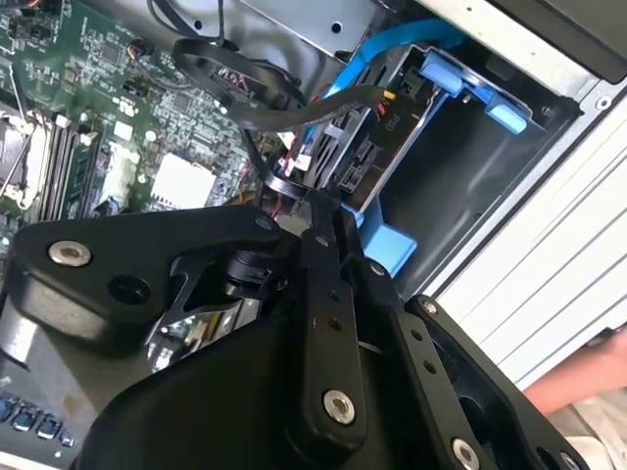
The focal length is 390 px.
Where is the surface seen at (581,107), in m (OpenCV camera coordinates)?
(0.099, -0.046, 0.141)

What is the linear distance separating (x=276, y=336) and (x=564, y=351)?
17.97 inches

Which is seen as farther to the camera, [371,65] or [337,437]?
[371,65]

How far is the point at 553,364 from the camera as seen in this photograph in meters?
0.437

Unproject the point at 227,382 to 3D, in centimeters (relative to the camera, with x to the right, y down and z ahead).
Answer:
(-1.5, 2.7, 7.0)

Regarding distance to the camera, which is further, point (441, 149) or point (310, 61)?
point (310, 61)

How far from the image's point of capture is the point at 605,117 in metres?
0.147

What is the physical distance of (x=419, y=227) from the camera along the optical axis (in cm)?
22.7

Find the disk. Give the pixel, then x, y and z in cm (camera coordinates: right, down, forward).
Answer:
(369, 147), at (2.6, -3.8, 17.2)

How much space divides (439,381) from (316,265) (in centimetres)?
4.1

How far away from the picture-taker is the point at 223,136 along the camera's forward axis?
0.309 meters

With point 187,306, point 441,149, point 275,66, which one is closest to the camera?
point 187,306

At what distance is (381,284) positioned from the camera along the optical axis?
0.118m

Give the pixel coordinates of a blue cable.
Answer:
[392,44]

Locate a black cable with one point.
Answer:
[338,98]

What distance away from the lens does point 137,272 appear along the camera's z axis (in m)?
0.075

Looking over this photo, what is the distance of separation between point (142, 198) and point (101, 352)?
30.2 centimetres

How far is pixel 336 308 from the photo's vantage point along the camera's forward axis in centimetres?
9.0

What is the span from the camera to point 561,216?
34.0 cm

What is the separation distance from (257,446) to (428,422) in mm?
31

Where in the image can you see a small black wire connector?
(282, 187)
